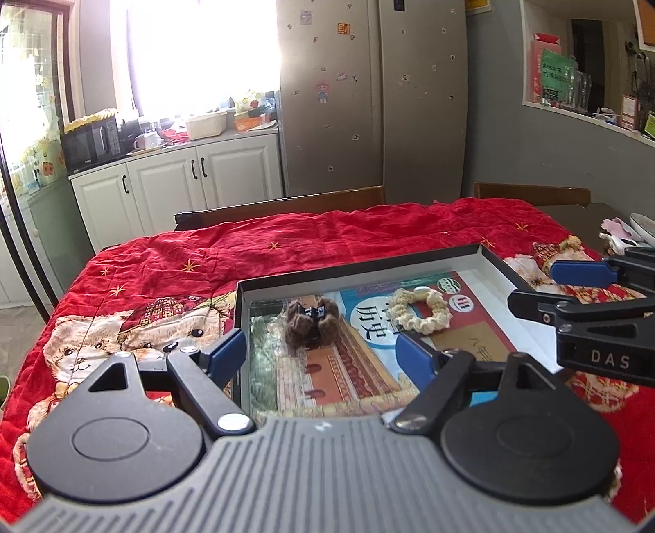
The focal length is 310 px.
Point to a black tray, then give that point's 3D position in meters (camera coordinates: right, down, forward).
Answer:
(360, 271), at (0.043, 0.012, 0.357)

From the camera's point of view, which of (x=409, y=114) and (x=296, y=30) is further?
(x=409, y=114)

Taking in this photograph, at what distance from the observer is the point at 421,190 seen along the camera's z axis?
1.449 m

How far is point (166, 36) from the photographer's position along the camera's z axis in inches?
56.56

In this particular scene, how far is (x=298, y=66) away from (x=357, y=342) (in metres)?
1.183

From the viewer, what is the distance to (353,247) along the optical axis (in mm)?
450

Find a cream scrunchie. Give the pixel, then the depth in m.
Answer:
(420,310), 0.323 m

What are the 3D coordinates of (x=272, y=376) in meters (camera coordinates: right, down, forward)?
(-0.048, 0.105, 0.261)

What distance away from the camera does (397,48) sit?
1.083m

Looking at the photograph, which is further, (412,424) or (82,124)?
(82,124)

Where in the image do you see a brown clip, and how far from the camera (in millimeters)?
[311, 322], 280 millimeters

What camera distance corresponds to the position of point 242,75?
1.689 metres

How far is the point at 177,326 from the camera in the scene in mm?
322

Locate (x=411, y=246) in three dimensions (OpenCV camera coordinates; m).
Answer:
(0.133, -0.022, 0.455)

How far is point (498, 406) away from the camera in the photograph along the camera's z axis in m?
0.060

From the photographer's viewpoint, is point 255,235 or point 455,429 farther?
point 255,235

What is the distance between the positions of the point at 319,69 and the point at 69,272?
6.428 ft

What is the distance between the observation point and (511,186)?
0.726m

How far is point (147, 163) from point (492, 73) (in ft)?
6.165

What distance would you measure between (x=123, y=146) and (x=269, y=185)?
3.118 feet
